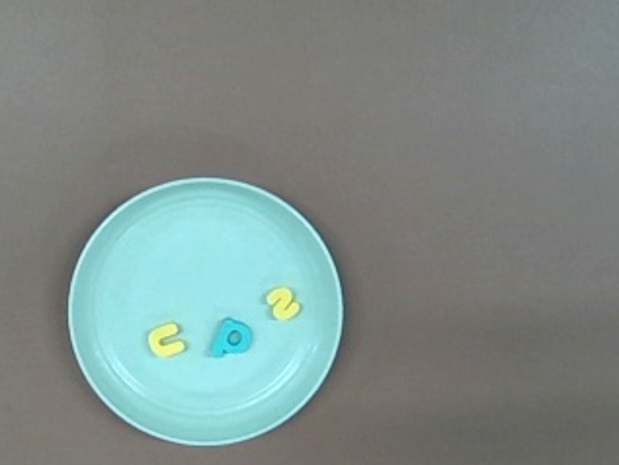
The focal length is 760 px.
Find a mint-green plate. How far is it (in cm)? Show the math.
Location: (192, 254)
Edges: (69, 311), (342, 311)
Size in pixels = 342 − 69 = 273 px
Physical size ≈ 19.9 cm
Depth = focal length × physical size / size in pixels = 760 × 19.9 / 273 = 55.4 cm
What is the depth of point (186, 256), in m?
0.558
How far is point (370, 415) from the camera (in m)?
0.590
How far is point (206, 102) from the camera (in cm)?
54.1
